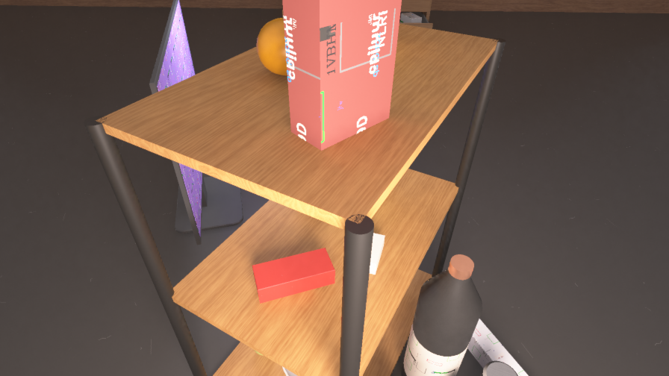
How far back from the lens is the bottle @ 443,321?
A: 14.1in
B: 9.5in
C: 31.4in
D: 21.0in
D
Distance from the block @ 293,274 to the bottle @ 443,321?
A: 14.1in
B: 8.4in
B
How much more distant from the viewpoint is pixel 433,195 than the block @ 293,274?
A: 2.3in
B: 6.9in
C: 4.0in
B
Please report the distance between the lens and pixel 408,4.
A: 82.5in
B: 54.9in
A
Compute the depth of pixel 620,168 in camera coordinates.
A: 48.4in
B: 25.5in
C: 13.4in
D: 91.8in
A
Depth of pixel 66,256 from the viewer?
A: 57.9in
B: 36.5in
B
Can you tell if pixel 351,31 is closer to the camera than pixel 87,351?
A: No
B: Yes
B
